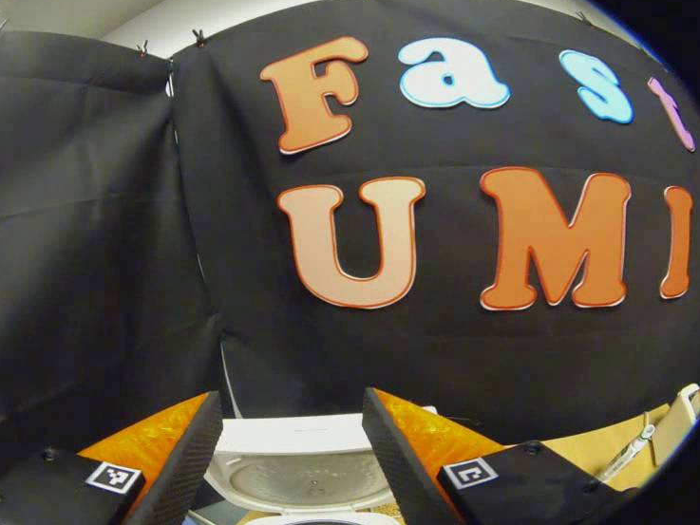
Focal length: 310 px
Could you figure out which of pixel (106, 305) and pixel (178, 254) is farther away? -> Pixel (178, 254).
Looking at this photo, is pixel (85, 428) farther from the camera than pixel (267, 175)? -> No.
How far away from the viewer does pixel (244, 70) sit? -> 68.0 centimetres.
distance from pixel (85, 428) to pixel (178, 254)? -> 57.8 centimetres.
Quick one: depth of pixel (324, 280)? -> 69.7 centimetres.
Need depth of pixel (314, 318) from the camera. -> 73.9 centimetres.
